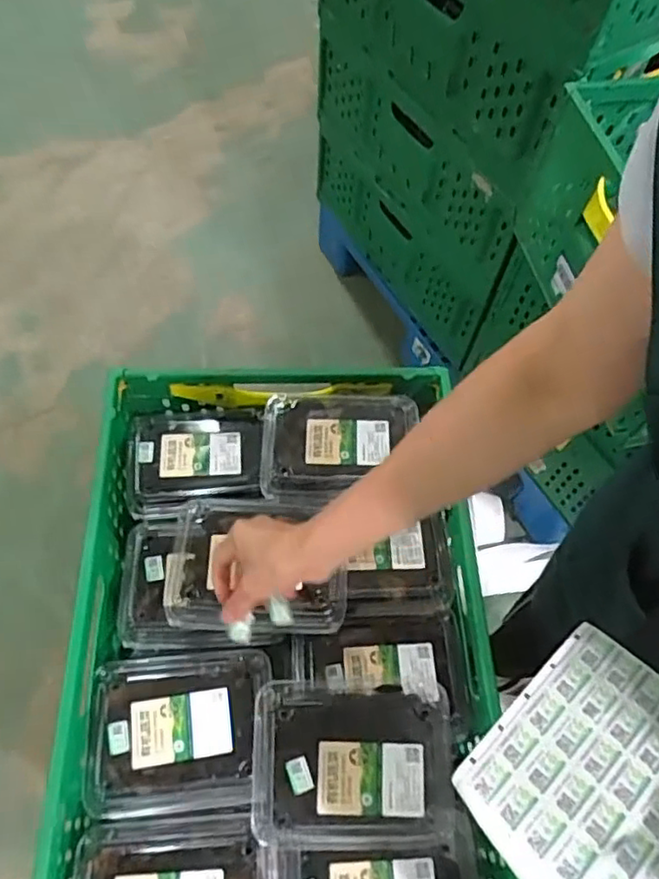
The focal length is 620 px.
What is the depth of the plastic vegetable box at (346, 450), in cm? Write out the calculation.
Edge pixels: (263, 419), (418, 419)
Real size ≈ 17.3 cm
Size in pixels = 418 − 263 = 155 px
Depth = focal length × real size ÷ size in pixels = 620 × 17.3 ÷ 155 = 69.2 cm
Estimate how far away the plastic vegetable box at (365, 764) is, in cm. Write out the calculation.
Edge pixels: (252, 764), (452, 764)
Real size ≈ 18.0 cm
Size in pixels = 452 − 252 = 200 px
Depth = focal length × real size ÷ size in pixels = 620 × 18.0 ÷ 200 = 55.8 cm
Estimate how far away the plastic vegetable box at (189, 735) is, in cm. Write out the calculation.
Edge pixels: (88, 735), (252, 735)
Real size ≈ 15.8 cm
Size in pixels = 252 − 88 = 164 px
Depth = focal length × real size ÷ size in pixels = 620 × 15.8 ÷ 164 = 59.7 cm
